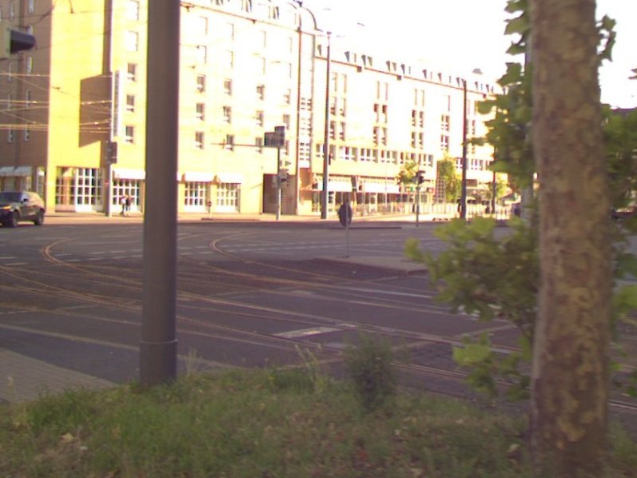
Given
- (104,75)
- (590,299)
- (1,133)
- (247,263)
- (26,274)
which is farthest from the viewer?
(1,133)

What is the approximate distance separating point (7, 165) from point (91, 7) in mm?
16214

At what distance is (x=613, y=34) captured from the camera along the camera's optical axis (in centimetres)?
312

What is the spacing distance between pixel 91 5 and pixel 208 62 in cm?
1303

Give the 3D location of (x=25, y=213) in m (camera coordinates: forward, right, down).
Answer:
(38.99, -13.90, -1.23)

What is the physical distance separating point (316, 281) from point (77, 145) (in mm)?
58523

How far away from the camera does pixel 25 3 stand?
233ft

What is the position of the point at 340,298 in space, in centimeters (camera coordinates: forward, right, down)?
(1263, 36, 89)

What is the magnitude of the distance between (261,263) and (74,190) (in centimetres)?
6571

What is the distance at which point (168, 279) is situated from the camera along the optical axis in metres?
15.1

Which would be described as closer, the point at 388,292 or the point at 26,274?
the point at 388,292

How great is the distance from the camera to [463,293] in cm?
1338

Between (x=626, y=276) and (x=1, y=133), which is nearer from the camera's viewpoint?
(x=626, y=276)

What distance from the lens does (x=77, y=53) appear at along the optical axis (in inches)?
2701

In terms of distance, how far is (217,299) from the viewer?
12135 millimetres

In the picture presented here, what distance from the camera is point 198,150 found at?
78.2 m

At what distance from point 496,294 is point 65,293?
6.93 m

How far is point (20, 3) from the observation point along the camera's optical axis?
2834 inches

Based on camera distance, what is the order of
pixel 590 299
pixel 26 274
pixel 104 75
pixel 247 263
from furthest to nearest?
pixel 104 75
pixel 247 263
pixel 26 274
pixel 590 299

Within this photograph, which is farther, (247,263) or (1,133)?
(1,133)

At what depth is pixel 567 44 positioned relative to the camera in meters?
3.79

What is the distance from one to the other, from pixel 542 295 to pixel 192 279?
6.39m

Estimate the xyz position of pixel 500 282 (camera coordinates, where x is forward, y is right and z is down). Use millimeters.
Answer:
(14744, 3410, 787)
